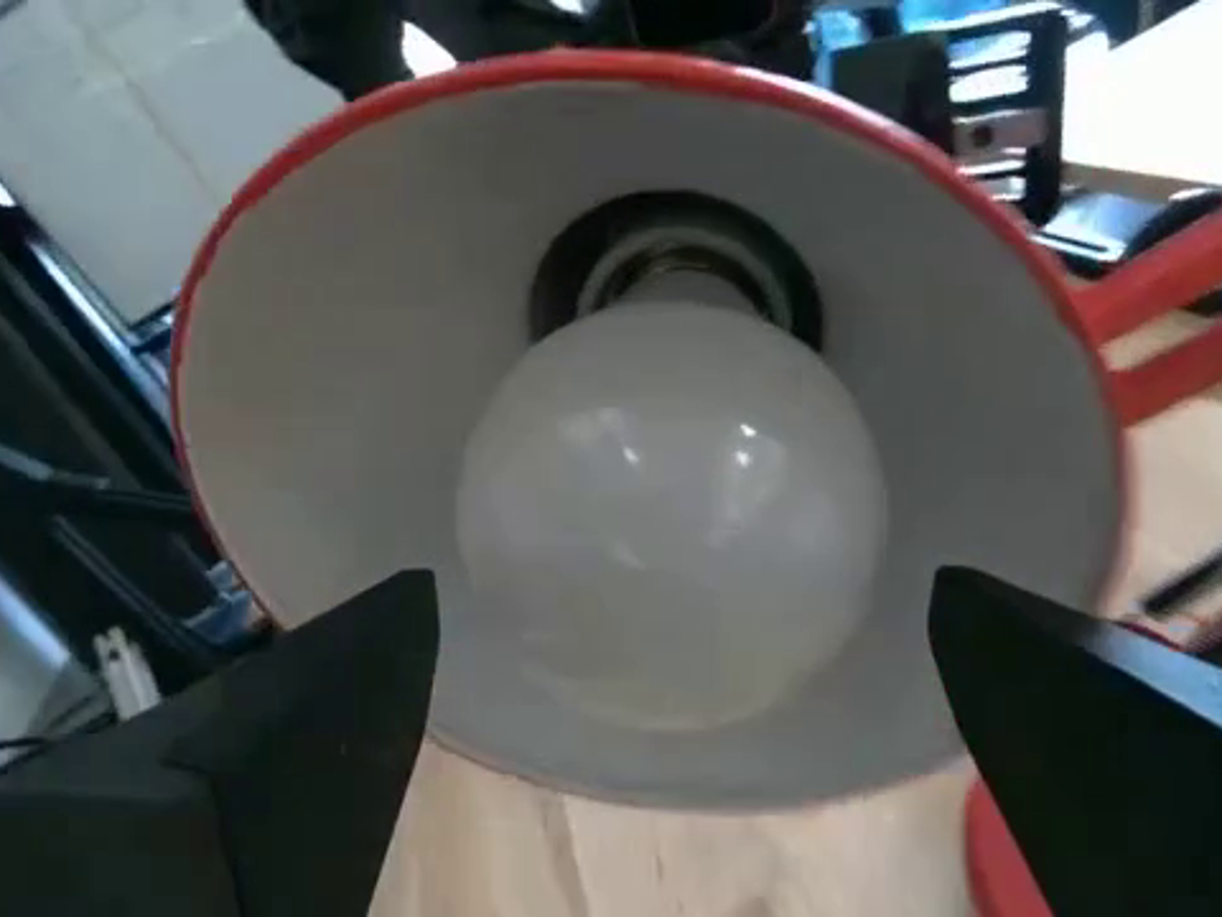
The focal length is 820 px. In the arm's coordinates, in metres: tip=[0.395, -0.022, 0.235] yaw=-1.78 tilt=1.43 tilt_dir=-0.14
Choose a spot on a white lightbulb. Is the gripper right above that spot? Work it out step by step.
White lightbulb: at (673, 533)
Spot straight below the gripper: (688, 600)
Offset right in the picture ≈ 0.004 m
Offset up in the picture ≈ -0.003 m
Picture right, in the arm's axes = (cos(yaw), sin(yaw)) = (cos(-1.78), sin(-1.78)) = (-0.208, -0.978)
Picture up, in the arm's axes = (-sin(yaw), cos(yaw)) = (0.978, -0.208)
Move = offset right × picture right + offset up × picture up = 0.004 × (-0.208, -0.978) + (-0.003) × (0.978, -0.208) = (-0.004, -0.003) m
New position = tip + move = (0.395, -0.022) + (-0.004, -0.003) = (0.391, -0.025) m
Distance to move = √((-0.004)² + (-0.003)²) = 0.005 m
Lined up (within 0.02 m)? 0.005 < 0.02, so yes
